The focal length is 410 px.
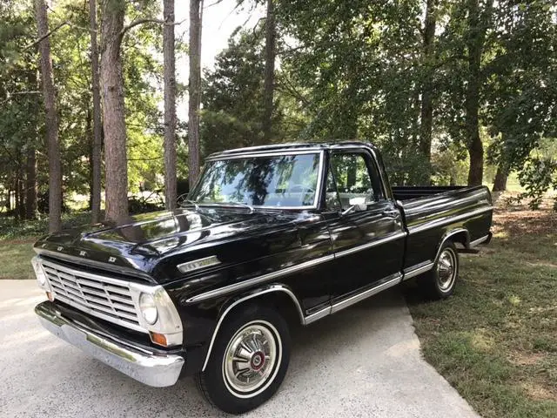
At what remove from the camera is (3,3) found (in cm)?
1533

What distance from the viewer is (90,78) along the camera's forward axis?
64.5 feet

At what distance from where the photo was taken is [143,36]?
20047mm

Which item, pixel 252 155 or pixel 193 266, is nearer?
pixel 193 266

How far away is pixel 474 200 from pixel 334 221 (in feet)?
10.1

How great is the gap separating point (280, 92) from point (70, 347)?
18.9 m

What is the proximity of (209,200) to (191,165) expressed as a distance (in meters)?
8.83

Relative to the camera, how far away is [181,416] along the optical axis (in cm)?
303

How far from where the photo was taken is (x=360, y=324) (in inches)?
185

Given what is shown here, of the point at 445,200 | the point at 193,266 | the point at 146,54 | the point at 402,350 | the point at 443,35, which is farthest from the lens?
the point at 146,54

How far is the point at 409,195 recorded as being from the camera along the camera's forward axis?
6746 mm

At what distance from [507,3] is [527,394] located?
28.5 ft

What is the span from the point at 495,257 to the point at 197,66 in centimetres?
997

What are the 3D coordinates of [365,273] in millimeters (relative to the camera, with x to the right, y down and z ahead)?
(846, 634, 4012)

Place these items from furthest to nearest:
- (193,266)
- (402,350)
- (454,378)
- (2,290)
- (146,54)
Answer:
(146,54), (2,290), (402,350), (454,378), (193,266)

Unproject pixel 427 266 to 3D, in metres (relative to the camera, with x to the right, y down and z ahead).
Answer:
(1.78, 0.68, 4.89)

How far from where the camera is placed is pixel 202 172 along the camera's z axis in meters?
4.80

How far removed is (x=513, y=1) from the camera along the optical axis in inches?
351

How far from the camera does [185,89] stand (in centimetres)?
1238

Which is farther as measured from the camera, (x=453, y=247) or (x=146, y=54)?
(x=146, y=54)

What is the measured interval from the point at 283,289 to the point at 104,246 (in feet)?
4.42

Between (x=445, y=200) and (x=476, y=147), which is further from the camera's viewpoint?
(x=476, y=147)

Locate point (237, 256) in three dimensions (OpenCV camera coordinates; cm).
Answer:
(-29, 33, 289)
